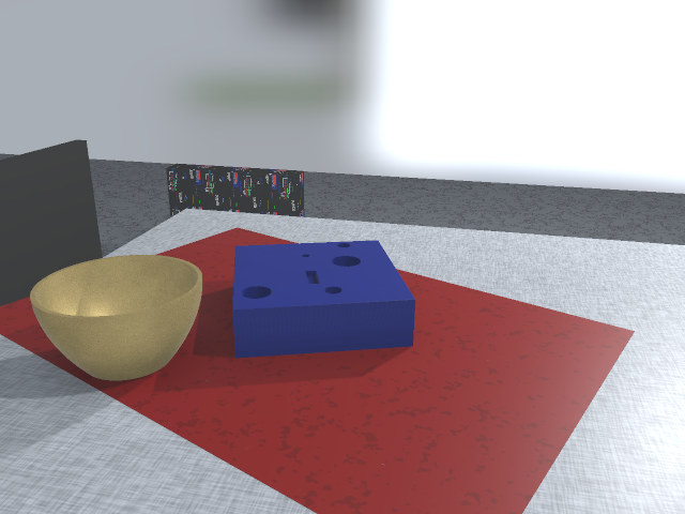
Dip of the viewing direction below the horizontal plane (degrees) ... 20
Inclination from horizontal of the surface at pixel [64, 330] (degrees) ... 80
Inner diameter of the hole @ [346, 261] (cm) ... 3.3
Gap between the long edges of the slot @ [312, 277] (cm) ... 1.1
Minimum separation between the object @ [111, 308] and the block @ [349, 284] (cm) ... 2.9
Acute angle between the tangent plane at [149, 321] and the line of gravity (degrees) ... 7
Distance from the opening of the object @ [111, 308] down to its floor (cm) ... 7.4
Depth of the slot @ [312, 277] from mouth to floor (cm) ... 0.6
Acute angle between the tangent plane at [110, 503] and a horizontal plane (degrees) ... 0
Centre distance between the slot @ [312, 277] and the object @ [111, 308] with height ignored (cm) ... 18.7
